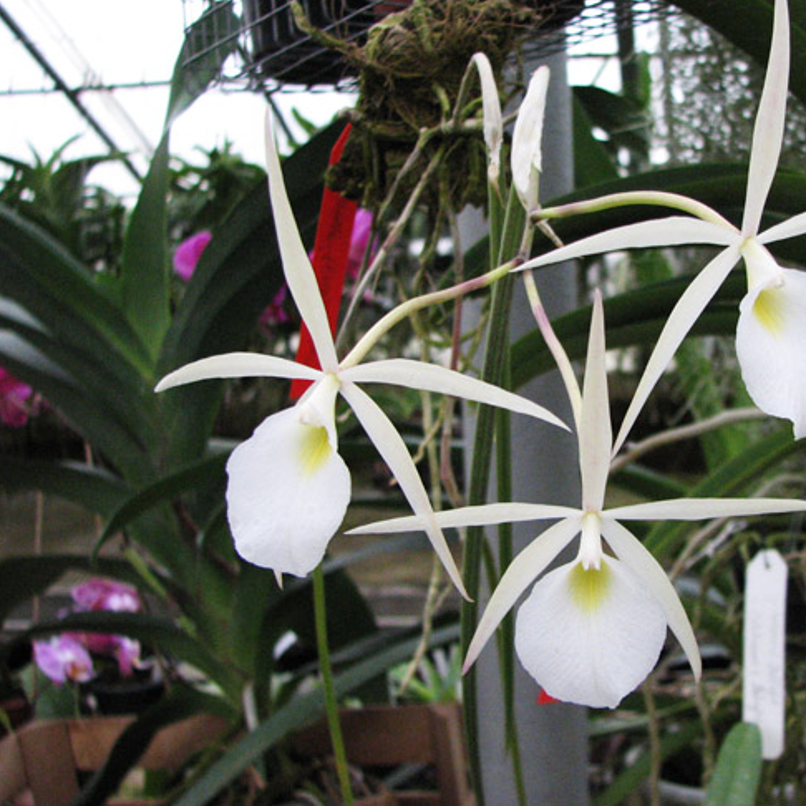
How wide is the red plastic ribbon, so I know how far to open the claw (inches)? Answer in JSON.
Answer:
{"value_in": 0.6}
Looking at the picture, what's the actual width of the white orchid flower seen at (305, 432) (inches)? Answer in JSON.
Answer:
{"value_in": 4.9}
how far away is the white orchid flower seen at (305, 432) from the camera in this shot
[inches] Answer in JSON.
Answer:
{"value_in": 14.9}
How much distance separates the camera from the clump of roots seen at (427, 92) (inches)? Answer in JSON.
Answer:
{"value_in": 22.5}
